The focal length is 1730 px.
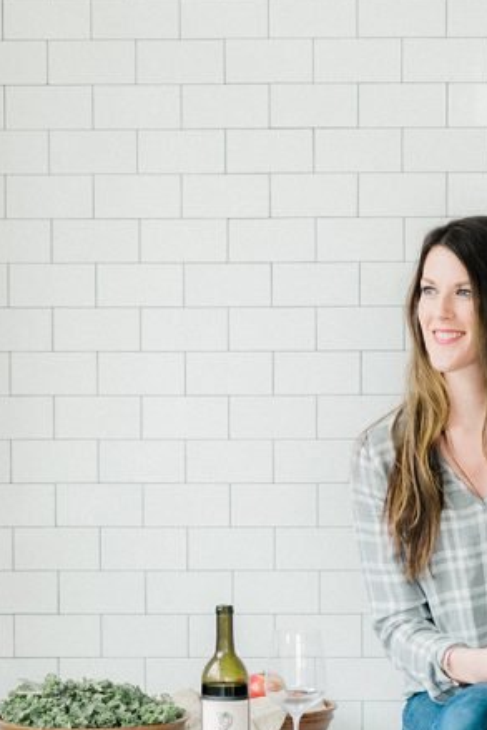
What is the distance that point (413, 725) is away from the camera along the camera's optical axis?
119 inches

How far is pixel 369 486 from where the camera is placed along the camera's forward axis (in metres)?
3.10

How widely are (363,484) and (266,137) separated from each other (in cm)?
77

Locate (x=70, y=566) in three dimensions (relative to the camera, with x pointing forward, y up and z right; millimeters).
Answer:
(3484, -404, -346)

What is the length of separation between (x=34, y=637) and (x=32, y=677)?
82mm

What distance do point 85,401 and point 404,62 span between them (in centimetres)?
92

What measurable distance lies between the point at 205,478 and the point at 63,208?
1.97 ft

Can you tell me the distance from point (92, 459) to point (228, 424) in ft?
0.93

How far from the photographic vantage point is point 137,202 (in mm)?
3481

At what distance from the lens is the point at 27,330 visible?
3.50 meters

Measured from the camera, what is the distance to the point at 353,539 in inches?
135

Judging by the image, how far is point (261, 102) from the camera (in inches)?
136

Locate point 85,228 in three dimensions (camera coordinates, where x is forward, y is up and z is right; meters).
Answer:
(3.49, 0.27, -0.31)

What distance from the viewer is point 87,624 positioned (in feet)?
11.4

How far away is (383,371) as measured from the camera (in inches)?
135

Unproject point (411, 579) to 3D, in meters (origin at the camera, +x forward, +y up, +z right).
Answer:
(3.06, -0.38, 0.30)

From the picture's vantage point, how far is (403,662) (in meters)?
3.02

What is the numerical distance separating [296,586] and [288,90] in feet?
3.20
